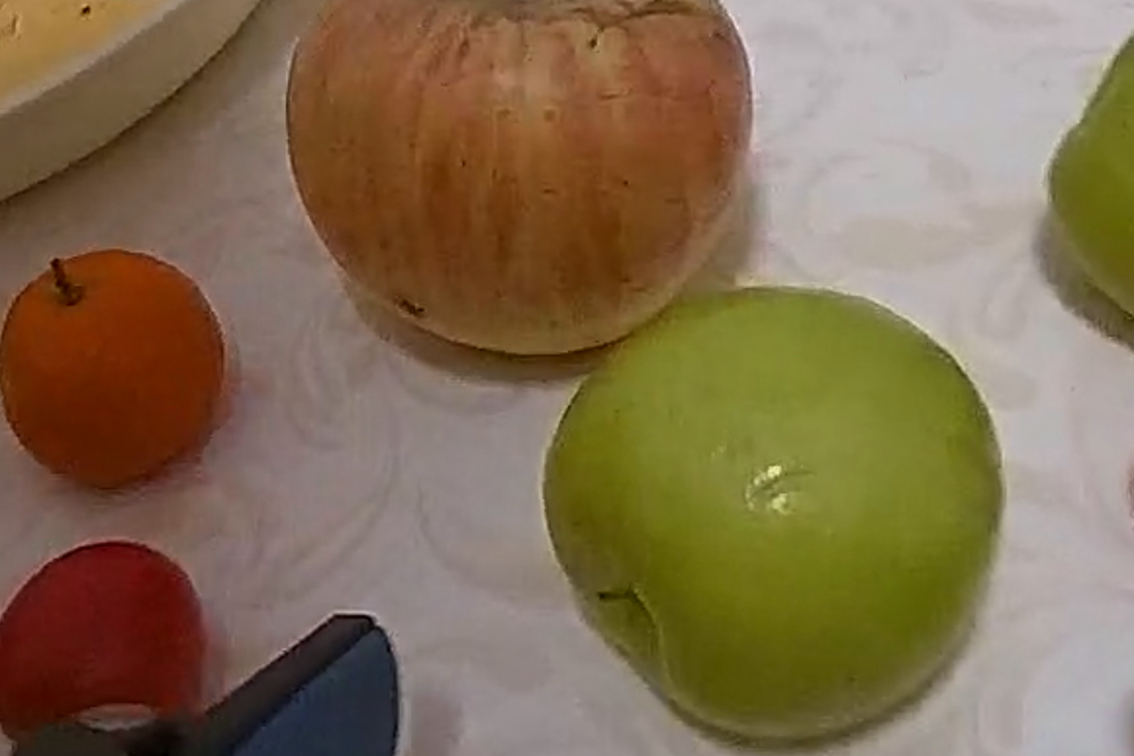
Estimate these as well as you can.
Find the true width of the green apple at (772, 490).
5.3 centimeters

